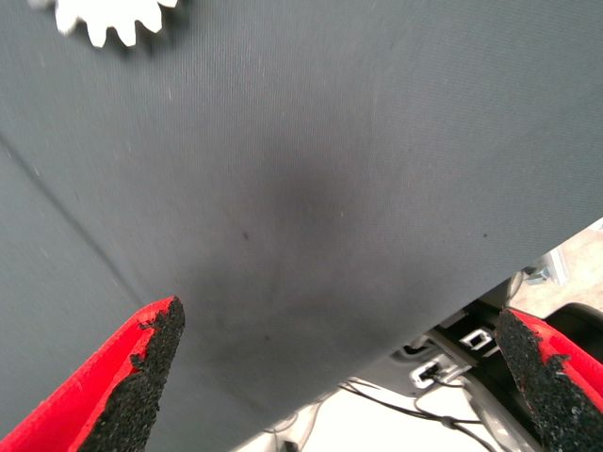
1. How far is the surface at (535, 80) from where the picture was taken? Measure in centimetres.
15.0 cm
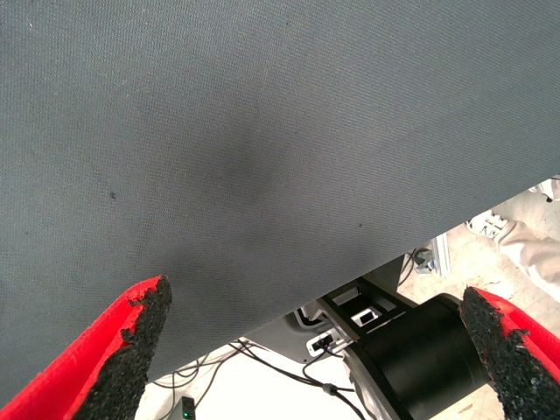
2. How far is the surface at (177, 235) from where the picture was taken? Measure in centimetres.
13.5 cm
